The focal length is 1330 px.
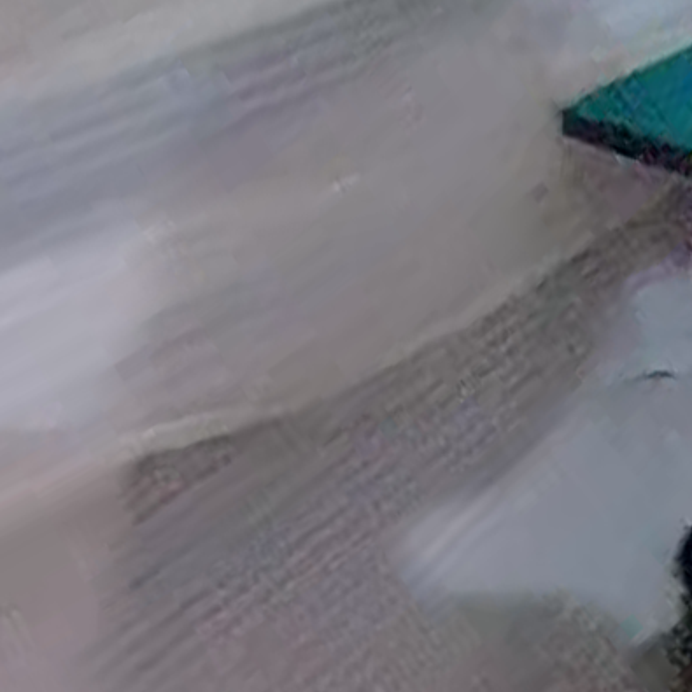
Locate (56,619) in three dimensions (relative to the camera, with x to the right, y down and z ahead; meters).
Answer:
(-0.127, 0.121, 0.606)

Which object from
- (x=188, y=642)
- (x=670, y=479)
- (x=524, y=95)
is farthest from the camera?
(x=670, y=479)

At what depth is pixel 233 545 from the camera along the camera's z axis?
0.664 meters

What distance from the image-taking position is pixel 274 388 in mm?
673

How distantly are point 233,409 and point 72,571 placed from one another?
0.107m

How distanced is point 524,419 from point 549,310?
0.231 ft

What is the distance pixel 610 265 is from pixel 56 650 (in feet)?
1.227

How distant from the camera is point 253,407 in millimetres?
662

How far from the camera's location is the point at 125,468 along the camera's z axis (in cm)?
60.7

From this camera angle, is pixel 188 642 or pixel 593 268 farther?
pixel 593 268

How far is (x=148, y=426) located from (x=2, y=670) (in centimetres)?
12.1

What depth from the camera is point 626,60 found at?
2.563 feet

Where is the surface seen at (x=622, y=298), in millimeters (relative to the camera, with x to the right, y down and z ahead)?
(166, -28, 789)

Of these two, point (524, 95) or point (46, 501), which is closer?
point (46, 501)

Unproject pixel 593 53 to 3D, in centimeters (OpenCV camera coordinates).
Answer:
(14.6, -17.3, 77.3)

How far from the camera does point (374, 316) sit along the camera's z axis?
2.317ft

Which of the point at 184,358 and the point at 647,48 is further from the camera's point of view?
the point at 647,48

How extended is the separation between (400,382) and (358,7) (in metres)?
0.204

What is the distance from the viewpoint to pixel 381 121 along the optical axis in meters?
0.732

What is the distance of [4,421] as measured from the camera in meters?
0.584

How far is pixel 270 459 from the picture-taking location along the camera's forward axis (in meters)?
0.676

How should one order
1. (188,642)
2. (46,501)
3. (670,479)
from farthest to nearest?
1. (670,479)
2. (188,642)
3. (46,501)

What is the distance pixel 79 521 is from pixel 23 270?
112 millimetres
